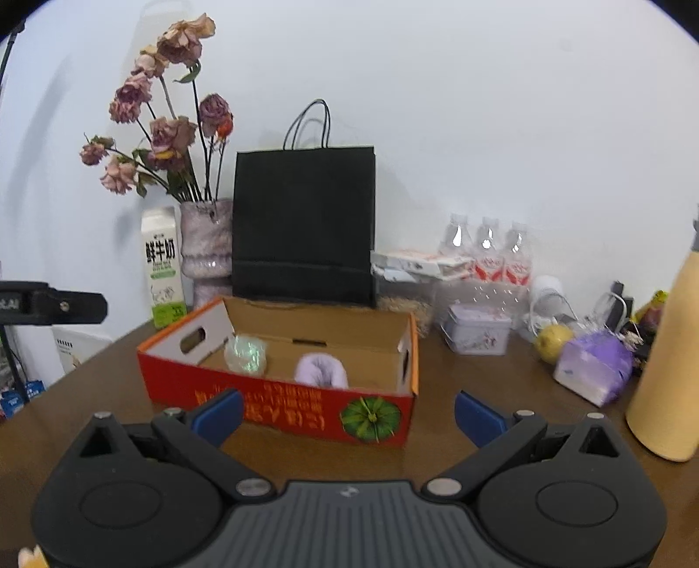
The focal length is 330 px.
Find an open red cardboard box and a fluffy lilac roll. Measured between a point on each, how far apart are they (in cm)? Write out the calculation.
Open red cardboard box: at (280, 406), depth ≈ 31.2 cm
Fluffy lilac roll: at (321, 372), depth ≈ 35.4 cm
Difference in the image plane ≈ 4.9 cm
Depth difference = 35.4 - 31.2 = 4.2 cm
Straight-line distance = √(difference in the image plane² + depth difference²) = √(4.9² + 4.2²) = 6.5 cm
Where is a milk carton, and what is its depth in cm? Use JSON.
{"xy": [163, 269], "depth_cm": 53.7}
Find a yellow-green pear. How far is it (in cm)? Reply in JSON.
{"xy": [553, 342], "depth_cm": 45.2}
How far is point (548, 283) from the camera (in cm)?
53.3
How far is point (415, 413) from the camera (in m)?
0.368
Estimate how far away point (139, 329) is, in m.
0.554
